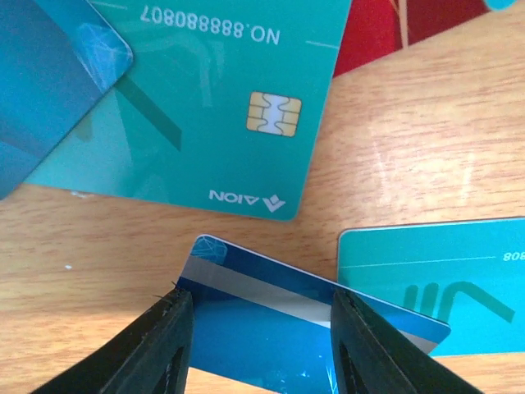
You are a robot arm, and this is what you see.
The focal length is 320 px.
**If the arm reached for the image centre instead of the teal AION card seen at (454, 272), which way would it be off from the teal AION card seen at (454, 272), right or left?**
left

**If a cloth were dragged sideways across the view toward the right, which would be the final one it met, the teal AION card seen at (454, 272) or the blue VIP card seen at (62, 57)?**
the teal AION card

**Assuming grippers parked at each side edge of the image and the closer one picks things up, will the left gripper pick up the blue VIP card seen at (62, 57)?**
yes

